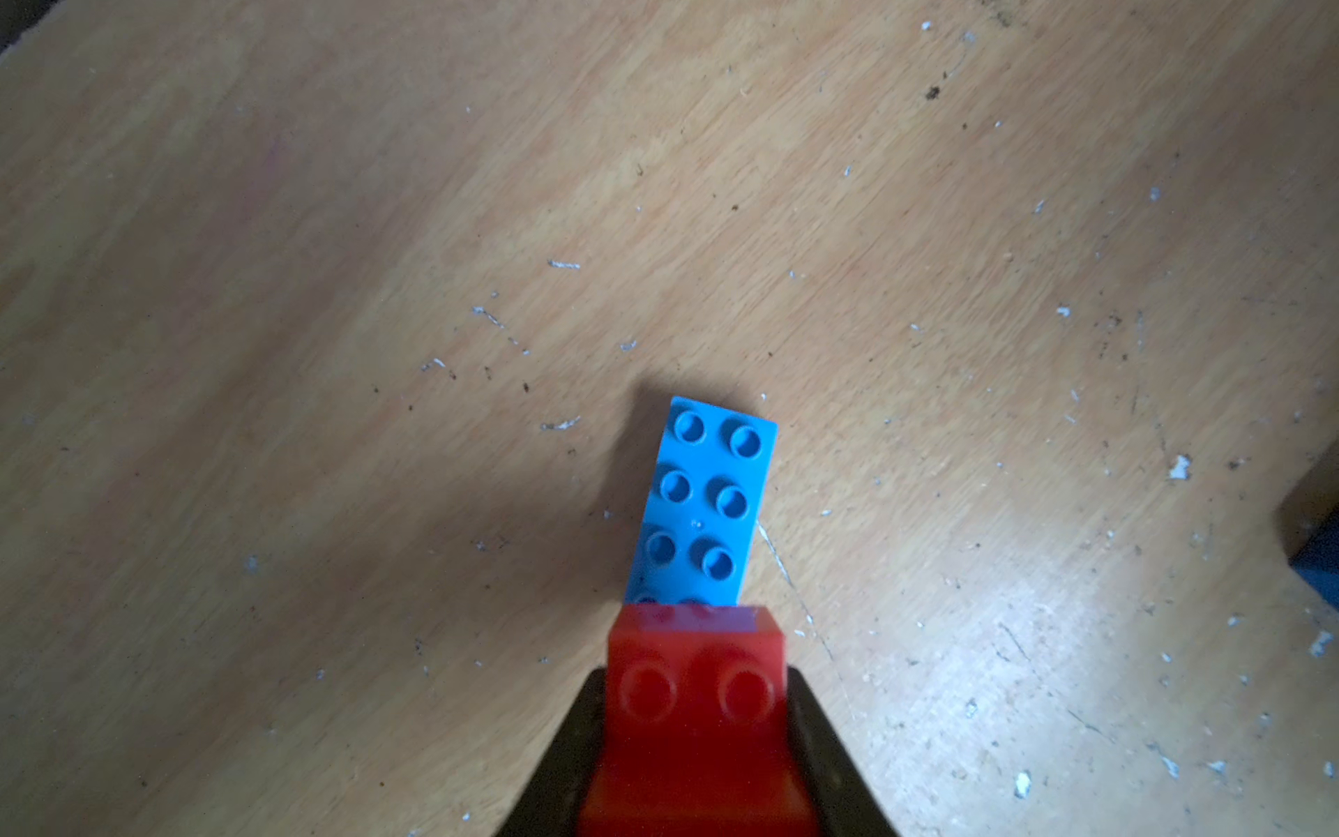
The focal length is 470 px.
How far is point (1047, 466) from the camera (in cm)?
15.1
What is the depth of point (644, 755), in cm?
7.4
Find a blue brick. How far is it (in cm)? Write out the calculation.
Position in the image: (713, 463)
Edge pixels: (648, 498), (755, 523)
Size in the image = sqrt((755 - 648)**2 + (523 - 498)**2) = 110 px
Actual size ~ 3.1 cm
Distance = focal length * actual size / size in the image = 470 * 3.1 / 110 = 13.2 cm
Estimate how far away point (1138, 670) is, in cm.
14.6
